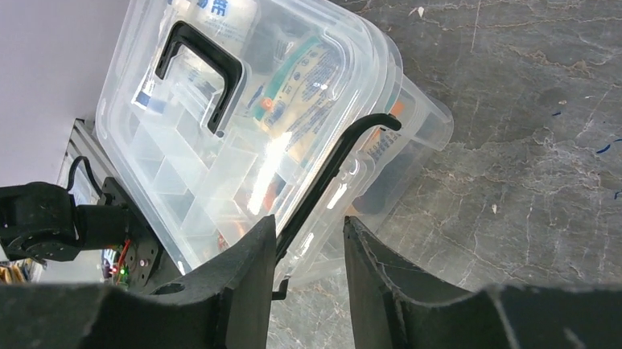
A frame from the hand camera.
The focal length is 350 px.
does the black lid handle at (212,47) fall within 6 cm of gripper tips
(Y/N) N
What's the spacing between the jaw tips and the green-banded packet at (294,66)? 7.6 cm
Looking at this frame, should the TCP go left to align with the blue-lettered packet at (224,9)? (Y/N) Y
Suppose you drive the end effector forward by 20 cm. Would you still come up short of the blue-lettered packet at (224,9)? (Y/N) N
